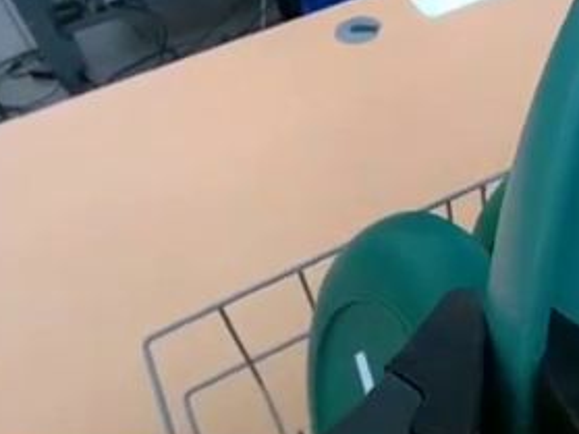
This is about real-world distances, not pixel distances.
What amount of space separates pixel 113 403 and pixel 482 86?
1.926 feet

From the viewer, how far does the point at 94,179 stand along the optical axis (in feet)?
3.053

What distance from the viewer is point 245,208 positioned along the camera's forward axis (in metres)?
0.818

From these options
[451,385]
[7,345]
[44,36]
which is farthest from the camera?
[44,36]

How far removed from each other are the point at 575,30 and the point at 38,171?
3.152 ft

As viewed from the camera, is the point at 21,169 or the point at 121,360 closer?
the point at 121,360

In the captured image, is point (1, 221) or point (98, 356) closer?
point (98, 356)

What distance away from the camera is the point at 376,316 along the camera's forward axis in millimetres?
394

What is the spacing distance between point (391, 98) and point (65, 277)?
457 mm

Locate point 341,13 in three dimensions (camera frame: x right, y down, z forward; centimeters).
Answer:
(8.8, -33.6, 110.8)

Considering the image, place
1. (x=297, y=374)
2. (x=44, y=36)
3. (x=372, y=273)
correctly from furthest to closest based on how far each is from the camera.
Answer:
(x=44, y=36) → (x=297, y=374) → (x=372, y=273)

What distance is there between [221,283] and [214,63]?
46.1 cm

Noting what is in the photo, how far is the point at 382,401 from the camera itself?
0.067m

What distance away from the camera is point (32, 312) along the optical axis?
78.5cm

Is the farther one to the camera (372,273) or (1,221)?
(1,221)

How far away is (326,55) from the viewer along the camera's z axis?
1.026 m

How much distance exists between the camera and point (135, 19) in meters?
2.611

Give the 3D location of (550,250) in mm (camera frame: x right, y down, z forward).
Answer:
(32, 4, 79)

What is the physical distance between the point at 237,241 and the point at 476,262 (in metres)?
0.462

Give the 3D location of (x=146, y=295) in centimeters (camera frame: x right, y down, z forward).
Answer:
(-14.7, 8.4, 75.9)

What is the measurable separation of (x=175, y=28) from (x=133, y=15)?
0.173m

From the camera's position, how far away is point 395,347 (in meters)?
0.378

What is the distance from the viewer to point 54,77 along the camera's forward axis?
266.7 cm
